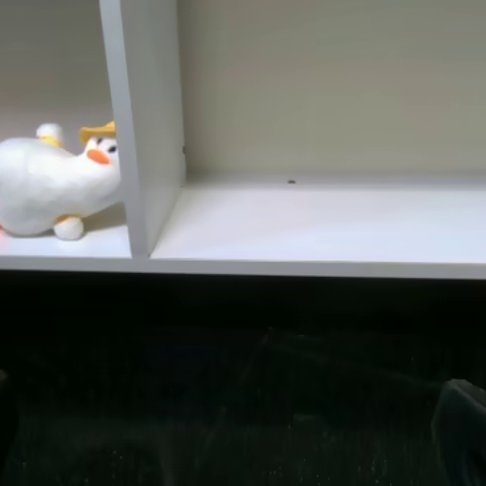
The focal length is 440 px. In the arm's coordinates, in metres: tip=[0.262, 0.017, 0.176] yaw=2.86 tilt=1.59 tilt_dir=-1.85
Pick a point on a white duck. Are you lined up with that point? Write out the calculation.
White duck: at (53, 182)
Where the gripper would land if it went straight down: below the image
Error right in the image ~ -0.138 m
Error up in the image ~ 0.242 m
Image right, in the arm's axes = (cos(yaw), sin(yaw)) = (cos(2.86), sin(2.86)) = (-0.961, 0.278)
Image up, in the arm's axes = (-sin(yaw), cos(yaw)) = (-0.278, -0.961)
Move = error right * image right + error up * image up = -0.138 * (-0.961, 0.278) + 0.242 * (-0.278, -0.961) = (0.065, -0.271) m
Target = tip + move = (0.262, 0.017) + (0.065, -0.271) = (0.327, -0.254) m
Length of the move = sqrt(0.065**2 + (-0.271)**2) = 0.279 m
Lined up (within 0.02 m)? 0.279 >= 0.02, so no
